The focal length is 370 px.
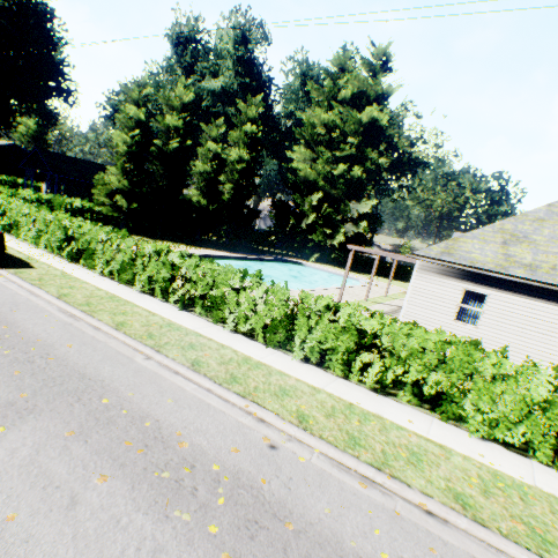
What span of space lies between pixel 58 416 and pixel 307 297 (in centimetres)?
616

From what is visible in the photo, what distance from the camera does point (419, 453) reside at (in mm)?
6486

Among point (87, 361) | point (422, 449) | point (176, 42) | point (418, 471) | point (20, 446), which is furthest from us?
point (176, 42)

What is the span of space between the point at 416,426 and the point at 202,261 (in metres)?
8.21

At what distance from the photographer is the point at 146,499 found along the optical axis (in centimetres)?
410

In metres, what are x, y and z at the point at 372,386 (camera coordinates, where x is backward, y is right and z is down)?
(-8.81, 2.19, 2.57)

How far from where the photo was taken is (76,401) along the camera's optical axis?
5660 millimetres

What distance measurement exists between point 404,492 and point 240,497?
2472 mm

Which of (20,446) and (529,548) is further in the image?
(529,548)

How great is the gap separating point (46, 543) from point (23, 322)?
20.7 ft

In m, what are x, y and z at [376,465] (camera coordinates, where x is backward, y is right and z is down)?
(-5.80, 1.52, 2.95)

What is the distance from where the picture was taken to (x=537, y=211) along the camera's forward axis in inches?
707

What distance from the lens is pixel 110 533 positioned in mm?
3564

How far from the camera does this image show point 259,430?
617cm

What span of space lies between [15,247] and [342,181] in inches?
1357

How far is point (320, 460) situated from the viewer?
576 centimetres

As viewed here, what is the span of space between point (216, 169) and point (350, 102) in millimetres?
18007

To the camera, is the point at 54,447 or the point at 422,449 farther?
the point at 422,449

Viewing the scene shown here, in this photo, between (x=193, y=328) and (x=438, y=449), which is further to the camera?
(x=193, y=328)

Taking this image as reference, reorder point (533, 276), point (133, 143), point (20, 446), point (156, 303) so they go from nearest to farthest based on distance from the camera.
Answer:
point (20, 446) < point (156, 303) < point (533, 276) < point (133, 143)

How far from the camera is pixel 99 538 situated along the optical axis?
347 cm

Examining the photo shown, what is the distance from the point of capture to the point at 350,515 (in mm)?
4708

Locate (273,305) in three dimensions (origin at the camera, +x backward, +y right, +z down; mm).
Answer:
(-10108, -195, 743)
